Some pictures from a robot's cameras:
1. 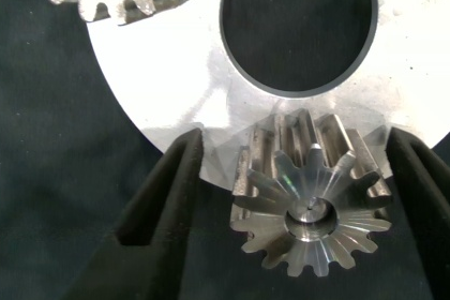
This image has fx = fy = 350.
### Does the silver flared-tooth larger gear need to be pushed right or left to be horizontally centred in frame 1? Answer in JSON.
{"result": "left"}

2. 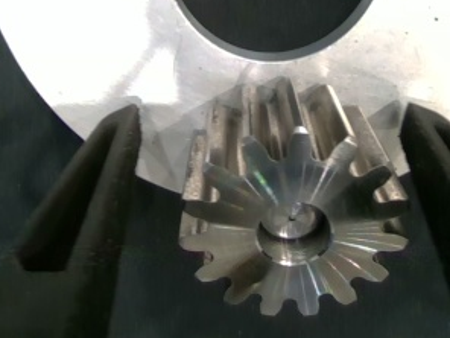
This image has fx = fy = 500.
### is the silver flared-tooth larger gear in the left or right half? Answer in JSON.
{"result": "right"}

